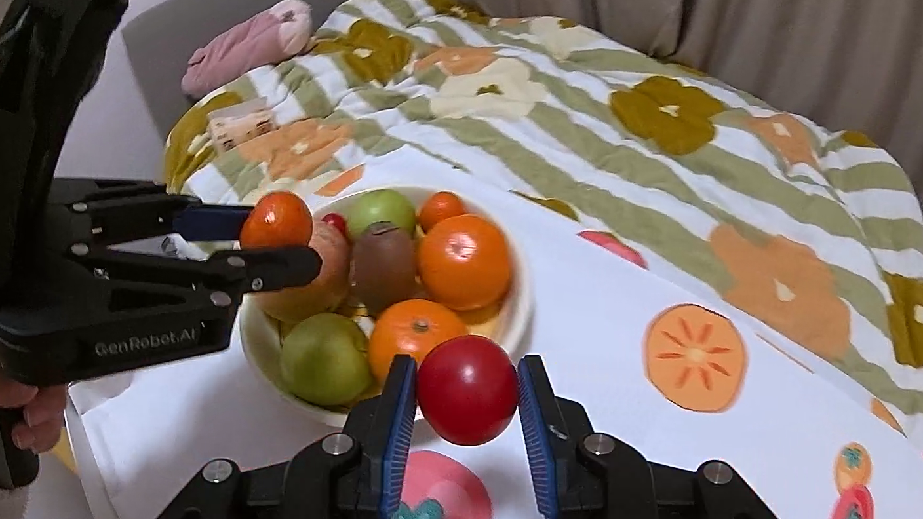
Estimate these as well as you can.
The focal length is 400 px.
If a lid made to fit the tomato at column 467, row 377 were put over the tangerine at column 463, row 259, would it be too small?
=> yes
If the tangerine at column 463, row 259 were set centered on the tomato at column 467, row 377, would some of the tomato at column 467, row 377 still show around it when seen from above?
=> no
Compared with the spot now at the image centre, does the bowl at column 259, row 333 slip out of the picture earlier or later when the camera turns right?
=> earlier
